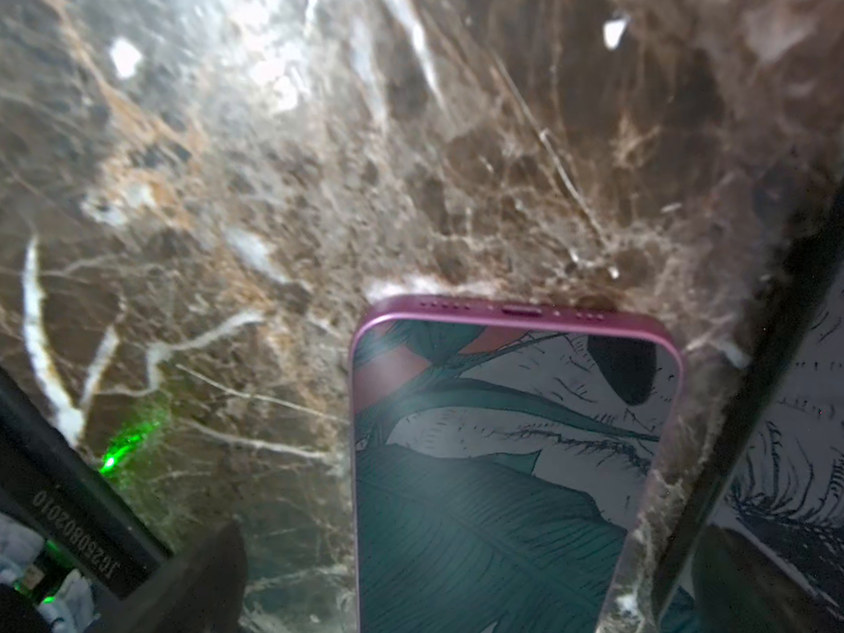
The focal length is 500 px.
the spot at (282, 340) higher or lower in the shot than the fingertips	higher
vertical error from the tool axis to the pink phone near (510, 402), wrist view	up: 1.3 centimetres
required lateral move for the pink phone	right
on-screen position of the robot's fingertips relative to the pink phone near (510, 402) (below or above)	below
